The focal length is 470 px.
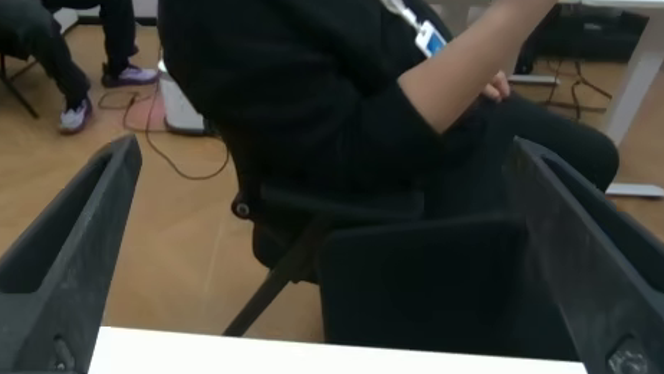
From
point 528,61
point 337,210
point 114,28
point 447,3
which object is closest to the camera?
point 337,210

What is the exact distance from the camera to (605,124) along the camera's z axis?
160.8cm

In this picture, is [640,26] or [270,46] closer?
[270,46]

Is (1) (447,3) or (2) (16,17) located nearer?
(1) (447,3)

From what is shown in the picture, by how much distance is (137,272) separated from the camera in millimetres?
1316

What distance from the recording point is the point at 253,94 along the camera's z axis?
1.784 ft

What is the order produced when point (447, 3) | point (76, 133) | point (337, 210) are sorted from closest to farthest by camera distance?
point (337, 210) → point (447, 3) → point (76, 133)

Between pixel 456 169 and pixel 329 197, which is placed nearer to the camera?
pixel 329 197

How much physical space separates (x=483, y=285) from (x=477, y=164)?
0.883 ft

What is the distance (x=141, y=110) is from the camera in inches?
80.65

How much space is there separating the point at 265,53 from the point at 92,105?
1.815 m

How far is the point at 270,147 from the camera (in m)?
0.586

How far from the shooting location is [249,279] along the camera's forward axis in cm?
133.9

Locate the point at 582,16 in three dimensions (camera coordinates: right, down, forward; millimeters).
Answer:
(1454, -995, 2804)

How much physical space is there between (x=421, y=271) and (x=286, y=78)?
0.949ft

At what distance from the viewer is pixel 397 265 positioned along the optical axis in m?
0.594

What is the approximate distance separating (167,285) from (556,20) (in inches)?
99.86

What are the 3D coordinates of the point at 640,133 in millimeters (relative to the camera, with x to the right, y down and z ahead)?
(1349, -240, 2160)

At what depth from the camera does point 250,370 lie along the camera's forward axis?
0.347 meters

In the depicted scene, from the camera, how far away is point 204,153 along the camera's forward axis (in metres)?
1.816

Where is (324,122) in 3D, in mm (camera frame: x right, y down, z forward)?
(-11, -78, 567)

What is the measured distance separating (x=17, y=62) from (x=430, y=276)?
2.584 metres

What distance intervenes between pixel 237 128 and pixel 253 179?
12.8 cm
